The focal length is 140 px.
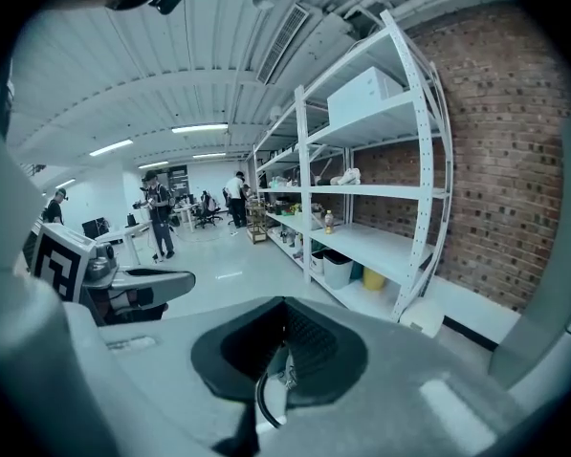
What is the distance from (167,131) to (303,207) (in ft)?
13.512

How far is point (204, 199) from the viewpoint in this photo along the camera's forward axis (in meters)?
4.098

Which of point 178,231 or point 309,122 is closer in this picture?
point 309,122

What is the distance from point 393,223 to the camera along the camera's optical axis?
1171 mm

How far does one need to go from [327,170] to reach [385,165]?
0.833 m

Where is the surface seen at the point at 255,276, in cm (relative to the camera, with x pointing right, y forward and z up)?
(-36.8, 172.7, -60.1)

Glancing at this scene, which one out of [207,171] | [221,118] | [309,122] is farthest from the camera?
[207,171]

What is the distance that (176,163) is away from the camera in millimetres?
4685

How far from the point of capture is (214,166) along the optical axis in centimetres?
519.6

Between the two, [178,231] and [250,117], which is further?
[178,231]

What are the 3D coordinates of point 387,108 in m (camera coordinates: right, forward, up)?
(0.469, 0.460, 0.551)

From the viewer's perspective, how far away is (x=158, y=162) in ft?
12.544

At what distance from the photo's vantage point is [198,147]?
14.281 feet

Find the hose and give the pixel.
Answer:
[261, 398]

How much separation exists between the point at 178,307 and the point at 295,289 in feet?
4.107

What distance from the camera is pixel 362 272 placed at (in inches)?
47.52

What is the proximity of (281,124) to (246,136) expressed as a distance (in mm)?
3294

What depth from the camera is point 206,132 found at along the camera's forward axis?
3300 mm
